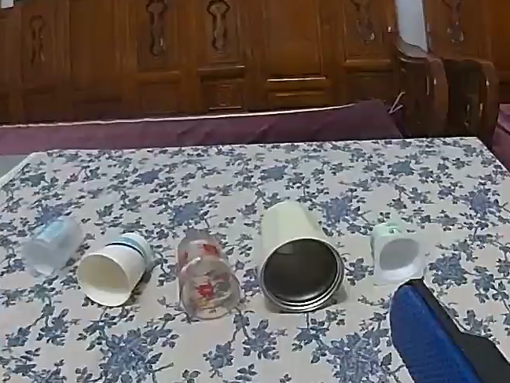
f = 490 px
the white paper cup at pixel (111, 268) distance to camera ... 54 centimetres.
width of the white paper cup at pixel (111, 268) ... 6 centimetres.
